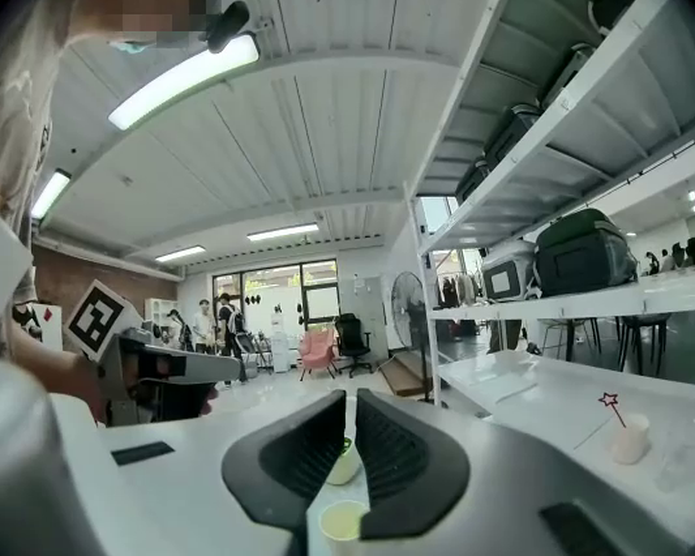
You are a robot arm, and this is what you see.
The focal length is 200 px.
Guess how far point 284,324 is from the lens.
175 inches
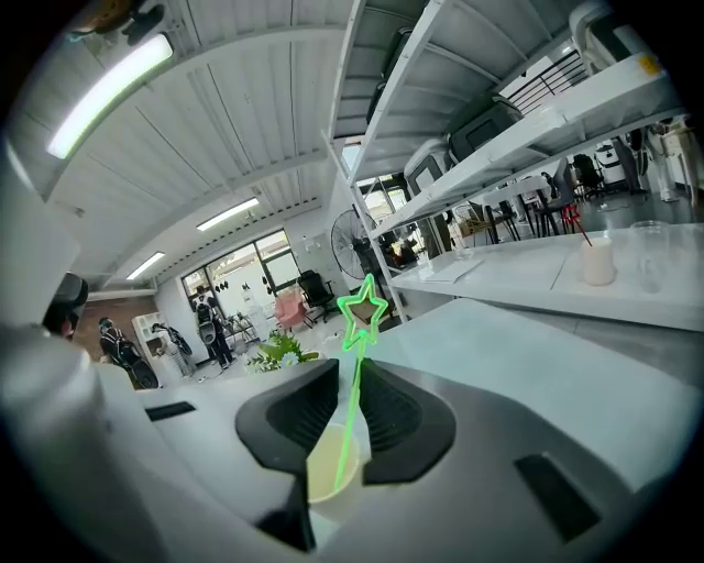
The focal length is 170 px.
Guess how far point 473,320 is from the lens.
13 inches
